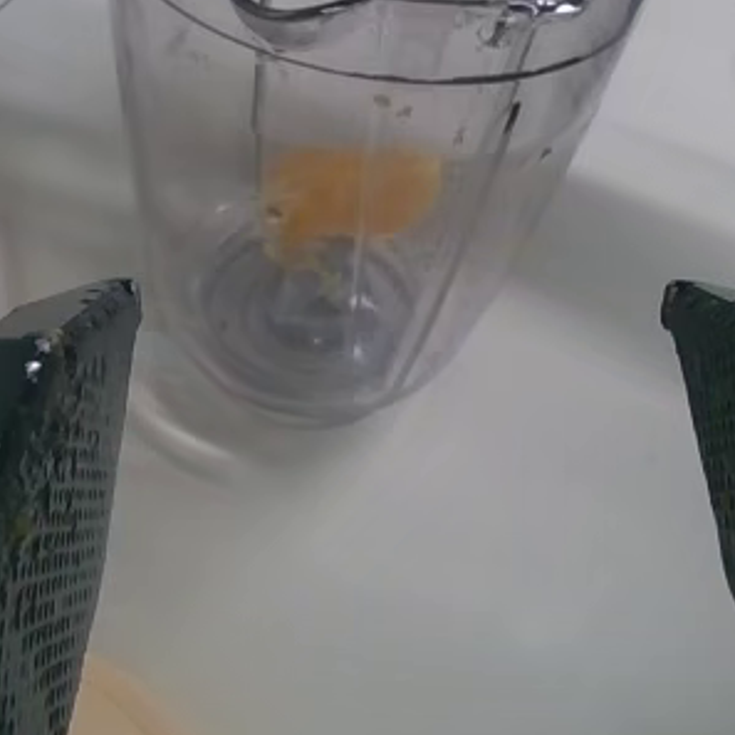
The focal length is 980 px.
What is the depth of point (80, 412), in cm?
8.0
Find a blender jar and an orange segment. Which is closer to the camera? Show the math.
Blender jar: at (367, 82), depth ~ 18.3 cm
Orange segment: at (322, 194), depth ~ 21.4 cm
Compare the depths: 18.3 < 21.4
Closer to the camera: blender jar
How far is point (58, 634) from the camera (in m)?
0.07
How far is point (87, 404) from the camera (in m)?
0.08
